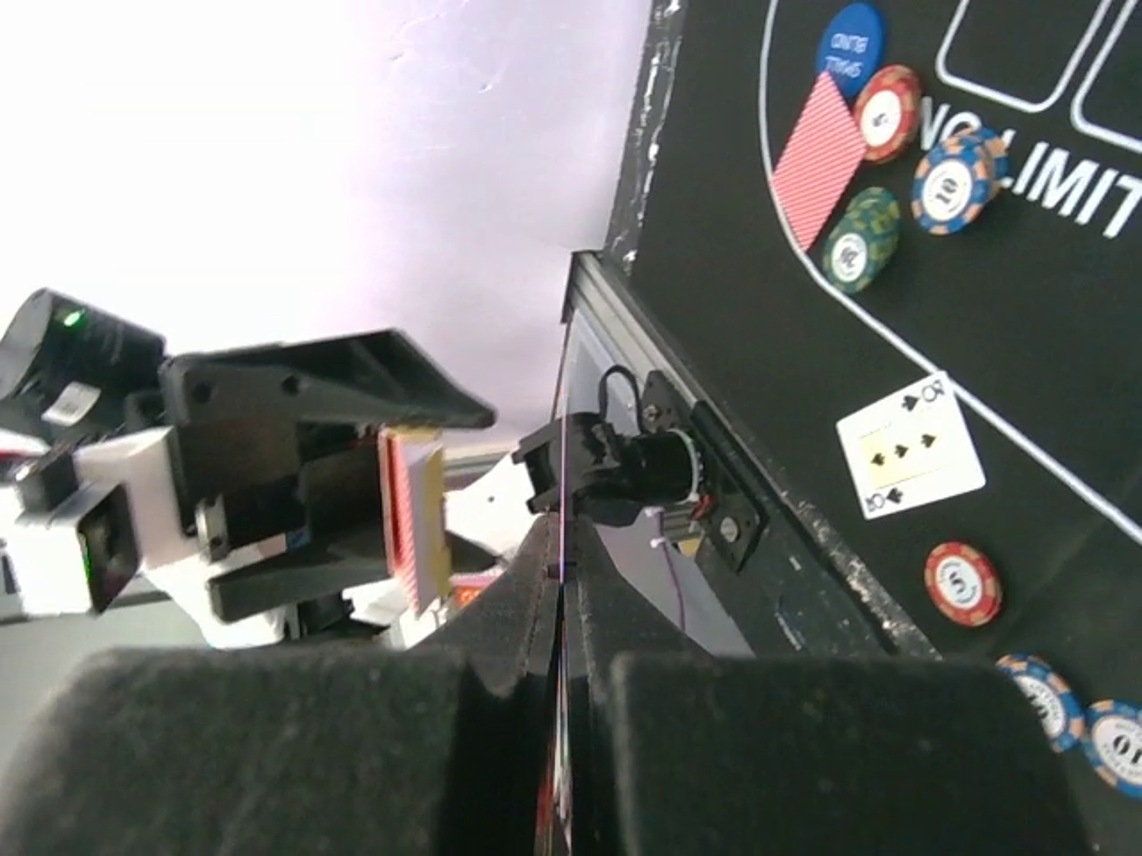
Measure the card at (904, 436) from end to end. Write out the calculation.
True span ≈ 6.3 cm
Opposite edges: (891, 396), (926, 503)
Span in pixels = sqrt((926 - 891)^2 + (503 - 396)^2) = 113 px
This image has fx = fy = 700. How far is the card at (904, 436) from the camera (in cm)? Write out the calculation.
Distance = focal length * true span / span in pixels = 700 * 6.3 / 113 = 39.0 cm
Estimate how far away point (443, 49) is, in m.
0.61
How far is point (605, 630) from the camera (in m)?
0.08
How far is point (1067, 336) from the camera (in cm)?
30.1
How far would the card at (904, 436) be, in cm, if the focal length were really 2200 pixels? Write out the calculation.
Distance = focal length * true span / span in pixels = 2200 * 6.3 / 113 = 122.7 cm
